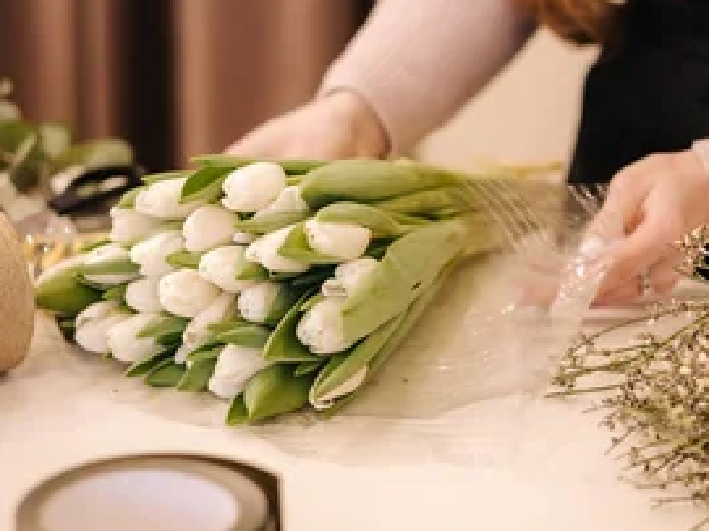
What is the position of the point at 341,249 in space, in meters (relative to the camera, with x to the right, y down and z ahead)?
(-0.01, -0.01, 0.87)

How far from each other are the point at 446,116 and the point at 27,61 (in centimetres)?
98

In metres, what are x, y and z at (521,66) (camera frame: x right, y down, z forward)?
(0.25, -0.29, 2.10)

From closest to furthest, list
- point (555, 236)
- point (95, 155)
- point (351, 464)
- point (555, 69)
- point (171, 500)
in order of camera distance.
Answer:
1. point (171, 500)
2. point (351, 464)
3. point (555, 236)
4. point (95, 155)
5. point (555, 69)

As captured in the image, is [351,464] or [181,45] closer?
[351,464]

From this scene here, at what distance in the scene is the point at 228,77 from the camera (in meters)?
2.14

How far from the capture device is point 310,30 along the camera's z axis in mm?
2092

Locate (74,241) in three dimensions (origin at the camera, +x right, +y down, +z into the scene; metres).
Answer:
(-0.21, -0.02, 1.10)

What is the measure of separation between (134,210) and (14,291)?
0.30ft

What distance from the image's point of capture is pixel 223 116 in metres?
2.15

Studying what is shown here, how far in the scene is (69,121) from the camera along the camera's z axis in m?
2.18

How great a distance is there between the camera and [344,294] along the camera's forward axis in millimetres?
865

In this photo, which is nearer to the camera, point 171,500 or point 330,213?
point 171,500

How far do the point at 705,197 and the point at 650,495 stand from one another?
1.03 feet

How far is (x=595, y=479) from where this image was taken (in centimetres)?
78

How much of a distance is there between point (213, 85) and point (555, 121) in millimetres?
512

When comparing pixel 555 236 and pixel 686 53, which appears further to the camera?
pixel 686 53

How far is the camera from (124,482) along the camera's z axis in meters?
0.64

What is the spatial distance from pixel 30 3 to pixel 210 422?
1.43 metres

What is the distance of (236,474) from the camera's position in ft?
2.12

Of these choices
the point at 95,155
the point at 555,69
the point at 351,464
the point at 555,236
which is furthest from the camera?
the point at 555,69

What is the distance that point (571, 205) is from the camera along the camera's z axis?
1.11 meters

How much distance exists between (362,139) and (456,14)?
0.17 m
